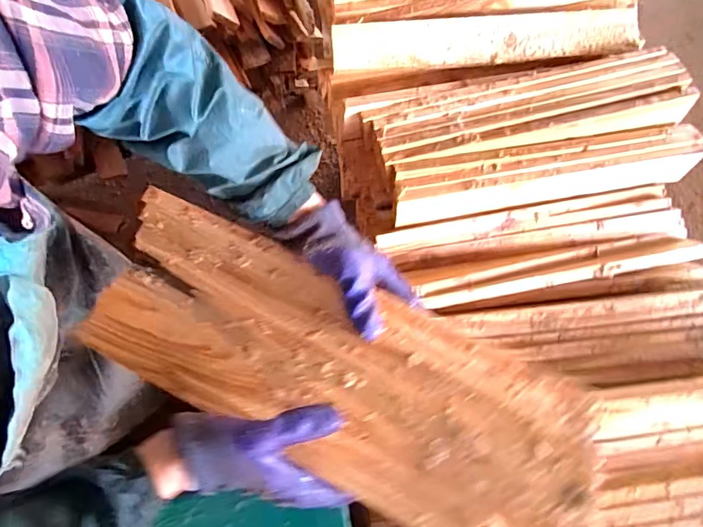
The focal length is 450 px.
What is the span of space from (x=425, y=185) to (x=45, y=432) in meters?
0.675

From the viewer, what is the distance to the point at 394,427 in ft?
1.339

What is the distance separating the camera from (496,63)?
29.29 inches

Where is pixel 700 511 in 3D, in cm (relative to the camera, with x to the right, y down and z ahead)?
(44.5, 31.6, 59.2)

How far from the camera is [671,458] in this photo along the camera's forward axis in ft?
2.048

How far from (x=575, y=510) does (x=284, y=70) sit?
105.6 cm

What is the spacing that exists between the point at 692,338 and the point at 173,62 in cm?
77.9

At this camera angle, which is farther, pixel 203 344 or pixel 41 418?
pixel 41 418

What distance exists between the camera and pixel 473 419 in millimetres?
410

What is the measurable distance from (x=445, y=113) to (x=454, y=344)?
41.0cm

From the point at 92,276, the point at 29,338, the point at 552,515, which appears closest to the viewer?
the point at 29,338

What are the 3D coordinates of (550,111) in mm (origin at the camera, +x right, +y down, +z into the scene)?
(308, -236, 701)

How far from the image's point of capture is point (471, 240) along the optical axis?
743 mm

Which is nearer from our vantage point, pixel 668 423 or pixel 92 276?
pixel 92 276

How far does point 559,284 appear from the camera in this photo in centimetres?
72.0

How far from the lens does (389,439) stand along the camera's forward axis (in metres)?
0.405

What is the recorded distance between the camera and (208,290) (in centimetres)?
44.4

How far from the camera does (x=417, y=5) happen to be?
74.0 cm

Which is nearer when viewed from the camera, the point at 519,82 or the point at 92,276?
the point at 92,276

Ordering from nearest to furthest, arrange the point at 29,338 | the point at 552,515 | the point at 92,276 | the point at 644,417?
the point at 29,338 < the point at 552,515 < the point at 92,276 < the point at 644,417

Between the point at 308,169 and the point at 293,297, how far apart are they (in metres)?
0.124

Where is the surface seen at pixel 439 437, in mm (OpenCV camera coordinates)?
(78, 154, 405)

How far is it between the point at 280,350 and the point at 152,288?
14.2 cm
